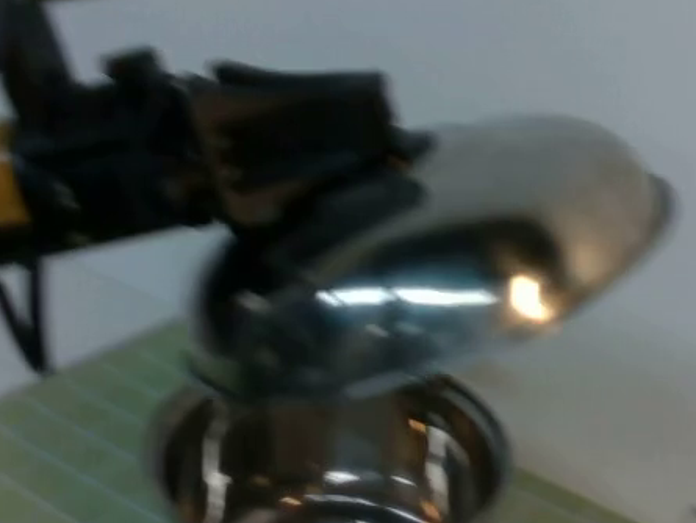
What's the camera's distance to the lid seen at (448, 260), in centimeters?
31.9
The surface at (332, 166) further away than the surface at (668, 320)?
no
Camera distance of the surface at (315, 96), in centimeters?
35.1
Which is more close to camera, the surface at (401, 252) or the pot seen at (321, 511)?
surface at (401, 252)
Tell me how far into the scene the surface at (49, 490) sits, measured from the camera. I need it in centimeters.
70.7
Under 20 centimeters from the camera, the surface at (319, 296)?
no
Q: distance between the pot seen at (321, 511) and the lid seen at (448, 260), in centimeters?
38.1
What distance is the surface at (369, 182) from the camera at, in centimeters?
35.6
